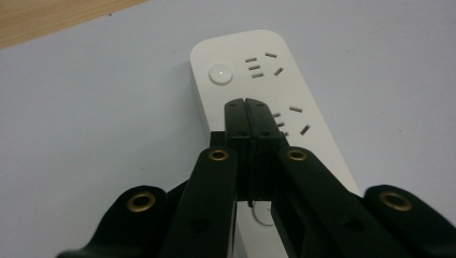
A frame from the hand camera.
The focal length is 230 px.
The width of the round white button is 0.015 m.
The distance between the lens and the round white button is 0.150 m.
